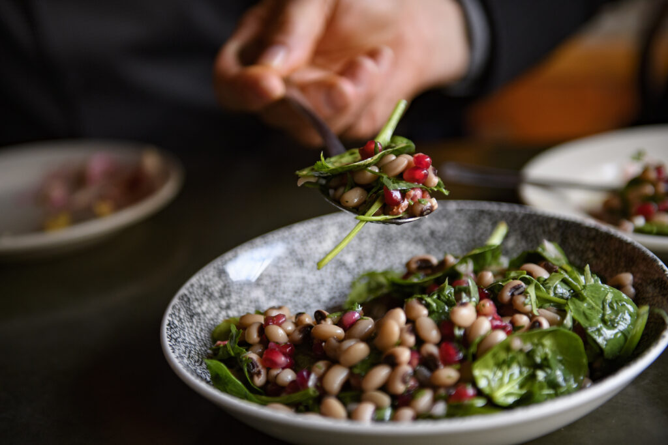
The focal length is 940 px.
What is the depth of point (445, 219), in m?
0.41
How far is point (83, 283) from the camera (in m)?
0.46
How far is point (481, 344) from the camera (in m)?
0.29
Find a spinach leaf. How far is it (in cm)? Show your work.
Pixel: (532, 367)
Edges: (476, 382), (584, 354)
Span in the image = sqrt((584 - 476)**2 + (382 - 354)**2) = 112 px
Actual span ~ 3.5 cm
Distance = focal length * actual span / span in the image = 940 * 3.5 / 112 = 29.4 cm
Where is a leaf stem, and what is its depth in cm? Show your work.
Pixel: (350, 234)
Edges: (318, 270), (382, 197)
Span in the image = sqrt((382 - 318)**2 + (270 - 197)**2) = 97 px
Actual span ~ 3.5 cm
Distance = focal length * actual span / span in the image = 940 * 3.5 / 97 = 33.9 cm
